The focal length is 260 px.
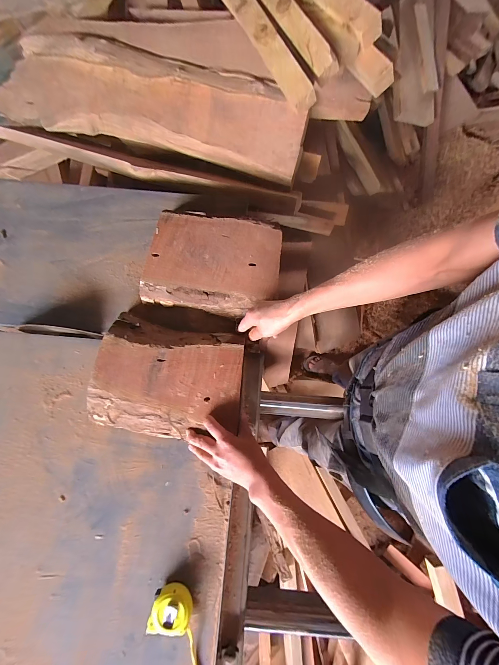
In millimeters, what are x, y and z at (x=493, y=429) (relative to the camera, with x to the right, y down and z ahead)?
(182, 72, 195)

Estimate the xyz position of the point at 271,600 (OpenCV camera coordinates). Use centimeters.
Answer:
(4.8, 57.3, 55.7)

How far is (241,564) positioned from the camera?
1.641ft

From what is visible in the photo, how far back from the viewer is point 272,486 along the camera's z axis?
411 millimetres

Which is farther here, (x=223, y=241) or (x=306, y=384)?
(x=306, y=384)

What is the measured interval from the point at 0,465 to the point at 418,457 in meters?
0.762

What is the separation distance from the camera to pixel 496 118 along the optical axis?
1.453m

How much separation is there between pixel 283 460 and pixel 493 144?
1997 millimetres

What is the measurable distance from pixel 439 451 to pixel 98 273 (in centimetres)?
73.3

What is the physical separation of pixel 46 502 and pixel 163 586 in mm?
286

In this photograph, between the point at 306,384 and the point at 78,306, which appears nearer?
the point at 78,306

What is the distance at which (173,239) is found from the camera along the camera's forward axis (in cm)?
61.3

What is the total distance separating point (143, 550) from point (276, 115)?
1080 mm

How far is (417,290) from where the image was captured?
1.285 feet

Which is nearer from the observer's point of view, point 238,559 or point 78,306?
point 238,559

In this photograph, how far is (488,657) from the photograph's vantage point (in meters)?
0.177

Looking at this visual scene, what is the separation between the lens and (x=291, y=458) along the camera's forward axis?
3.743 feet

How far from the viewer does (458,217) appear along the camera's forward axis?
1380 mm

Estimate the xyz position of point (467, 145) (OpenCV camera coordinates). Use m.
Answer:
(1.222, -1.050, 1.464)

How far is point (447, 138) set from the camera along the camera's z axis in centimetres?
148.5

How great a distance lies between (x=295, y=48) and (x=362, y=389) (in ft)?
2.420

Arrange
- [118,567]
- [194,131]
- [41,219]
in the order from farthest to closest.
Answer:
[194,131] > [41,219] > [118,567]

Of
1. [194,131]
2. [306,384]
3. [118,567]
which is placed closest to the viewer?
[118,567]
